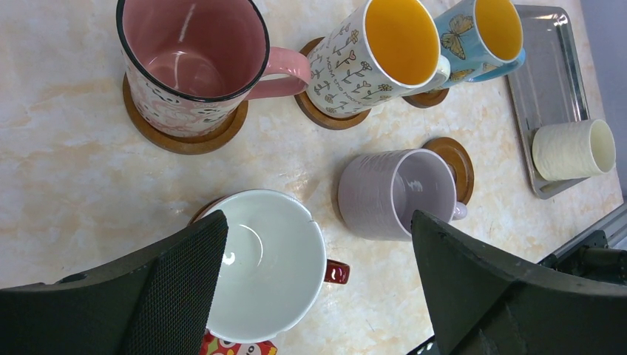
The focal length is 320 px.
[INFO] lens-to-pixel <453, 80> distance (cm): 39.1
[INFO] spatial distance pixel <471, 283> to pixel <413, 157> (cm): 24.2
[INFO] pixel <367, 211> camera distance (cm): 32.2
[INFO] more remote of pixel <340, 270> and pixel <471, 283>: pixel <340, 270>
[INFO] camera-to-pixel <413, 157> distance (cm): 32.3
